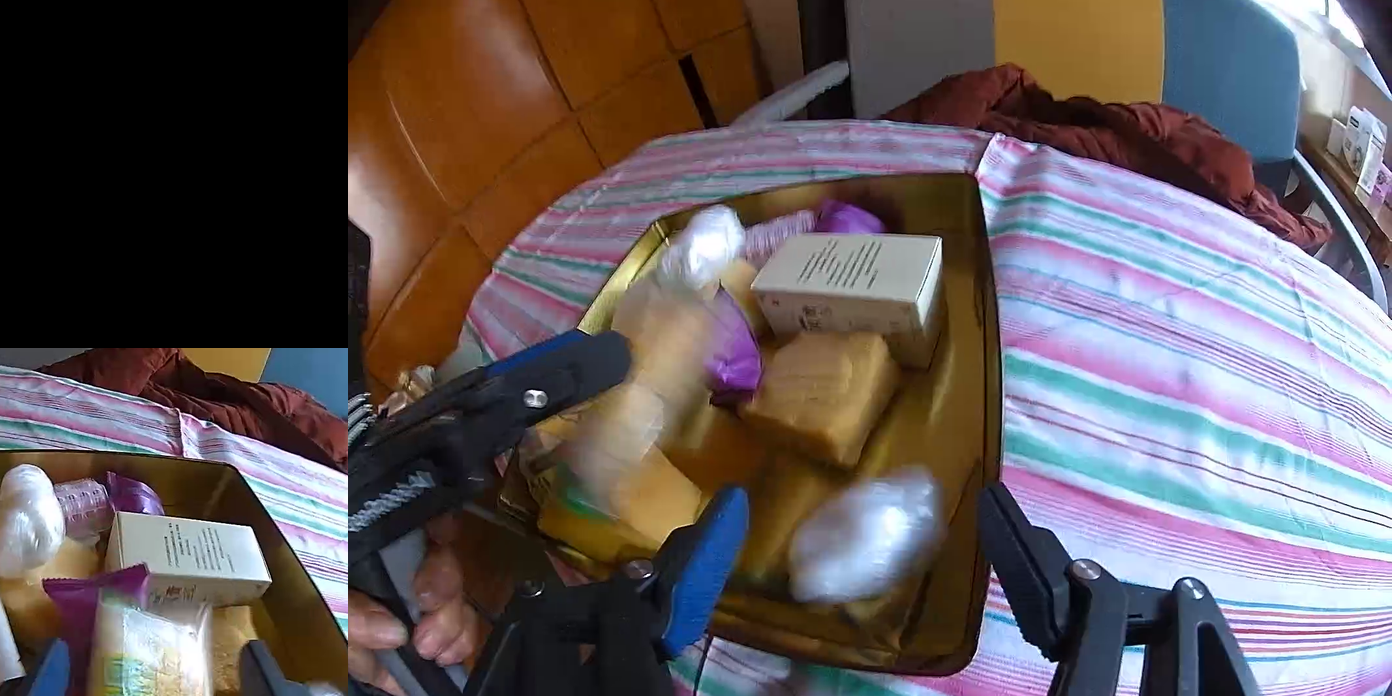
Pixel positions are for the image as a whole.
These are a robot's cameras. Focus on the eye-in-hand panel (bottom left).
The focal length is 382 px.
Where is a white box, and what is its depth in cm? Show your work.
Location: (190, 552)
Opposite edges: (106, 559), (270, 577)
Apparent span = √((270 - 106)² + (577 - 559)²) = 165 px
Physical span ≈ 10.3 cm
Depth = focal length · physical span / apparent span = 382 · 10.3 / 165 = 23.8 cm
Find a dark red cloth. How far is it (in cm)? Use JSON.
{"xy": [215, 390], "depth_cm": 60.1}
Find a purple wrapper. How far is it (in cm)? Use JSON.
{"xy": [86, 600], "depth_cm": 18.0}
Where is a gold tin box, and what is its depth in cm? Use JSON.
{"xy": [302, 570], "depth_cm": 24.8}
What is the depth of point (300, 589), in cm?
25.0
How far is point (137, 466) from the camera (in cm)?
29.7
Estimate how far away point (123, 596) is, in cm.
17.7
